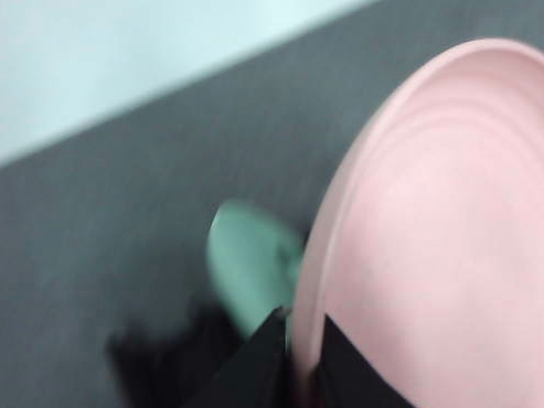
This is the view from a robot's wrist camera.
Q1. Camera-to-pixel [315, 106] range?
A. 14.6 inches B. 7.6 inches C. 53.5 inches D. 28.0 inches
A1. D. 28.0 inches

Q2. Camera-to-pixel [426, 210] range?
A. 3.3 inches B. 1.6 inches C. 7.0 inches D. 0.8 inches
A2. C. 7.0 inches

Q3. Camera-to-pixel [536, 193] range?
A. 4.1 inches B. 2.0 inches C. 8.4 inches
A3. C. 8.4 inches

